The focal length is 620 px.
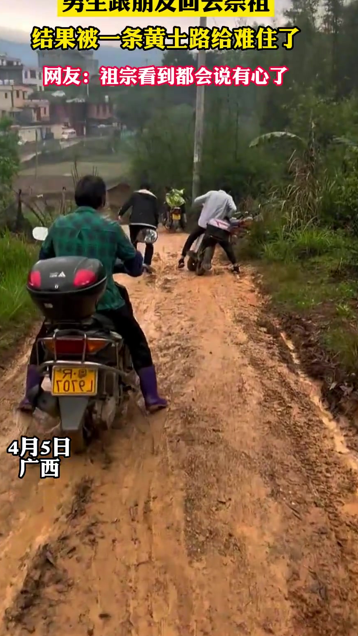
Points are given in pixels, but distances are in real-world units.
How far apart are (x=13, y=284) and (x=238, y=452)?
3550mm

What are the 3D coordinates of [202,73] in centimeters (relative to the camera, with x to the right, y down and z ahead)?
(65, -668, 1690)

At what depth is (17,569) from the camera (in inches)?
108

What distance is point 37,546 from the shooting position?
2.91 metres

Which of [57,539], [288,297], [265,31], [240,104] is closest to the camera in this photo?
[57,539]

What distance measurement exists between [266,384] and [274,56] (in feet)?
78.6

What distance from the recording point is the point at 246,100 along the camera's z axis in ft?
86.4

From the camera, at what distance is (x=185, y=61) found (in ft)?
105

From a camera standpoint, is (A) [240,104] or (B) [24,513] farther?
(A) [240,104]

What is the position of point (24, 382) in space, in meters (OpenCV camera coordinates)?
(-1.21, 0.51, 4.77)

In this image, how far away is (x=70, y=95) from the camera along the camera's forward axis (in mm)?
36073

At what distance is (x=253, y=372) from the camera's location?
5.17 m

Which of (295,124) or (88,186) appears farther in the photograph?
(295,124)

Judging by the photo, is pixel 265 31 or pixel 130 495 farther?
pixel 265 31

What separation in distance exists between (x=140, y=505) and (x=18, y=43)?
4351 cm

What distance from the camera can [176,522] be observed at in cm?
312

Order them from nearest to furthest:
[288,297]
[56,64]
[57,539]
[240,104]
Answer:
[57,539], [288,297], [56,64], [240,104]

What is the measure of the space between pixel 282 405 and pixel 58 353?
1871 millimetres

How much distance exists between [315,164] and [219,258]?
3050 mm

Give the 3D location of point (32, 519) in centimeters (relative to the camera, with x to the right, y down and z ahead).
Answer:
(-75, 103, 312)

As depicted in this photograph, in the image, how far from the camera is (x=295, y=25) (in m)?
23.3

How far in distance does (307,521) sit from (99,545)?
42.6 inches

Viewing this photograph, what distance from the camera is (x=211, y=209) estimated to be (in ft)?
29.9
